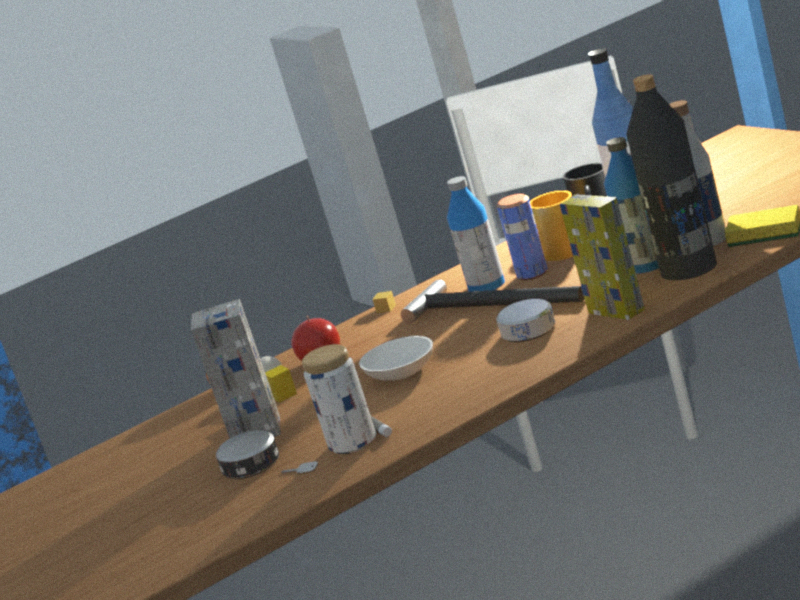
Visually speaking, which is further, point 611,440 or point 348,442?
point 611,440

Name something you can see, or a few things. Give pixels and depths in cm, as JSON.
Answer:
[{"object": "jar", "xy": [338, 399], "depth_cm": 225.4}, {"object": "can", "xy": [247, 454], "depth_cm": 229.7}]

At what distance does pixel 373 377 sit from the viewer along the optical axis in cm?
247.5

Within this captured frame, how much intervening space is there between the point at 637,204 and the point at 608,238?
7.15 inches

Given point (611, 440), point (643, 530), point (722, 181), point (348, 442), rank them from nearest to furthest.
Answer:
point (348, 442)
point (722, 181)
point (643, 530)
point (611, 440)

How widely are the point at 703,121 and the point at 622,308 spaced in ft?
12.913

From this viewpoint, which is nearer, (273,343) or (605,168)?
(605,168)

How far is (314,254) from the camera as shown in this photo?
239.24 inches

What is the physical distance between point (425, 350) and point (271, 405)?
0.262 meters

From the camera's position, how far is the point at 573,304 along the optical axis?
2559 millimetres

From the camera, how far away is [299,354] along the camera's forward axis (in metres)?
2.602

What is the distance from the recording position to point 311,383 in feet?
7.402

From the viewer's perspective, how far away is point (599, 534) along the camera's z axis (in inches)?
143.52

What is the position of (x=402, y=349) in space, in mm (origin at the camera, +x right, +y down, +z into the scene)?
(4, 76, 2541)

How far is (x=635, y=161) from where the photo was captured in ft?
8.154

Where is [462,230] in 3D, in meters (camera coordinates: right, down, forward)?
(0.101, -0.112, 2.678)

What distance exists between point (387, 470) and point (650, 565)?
1.399 metres

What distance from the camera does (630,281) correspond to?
2.435 meters
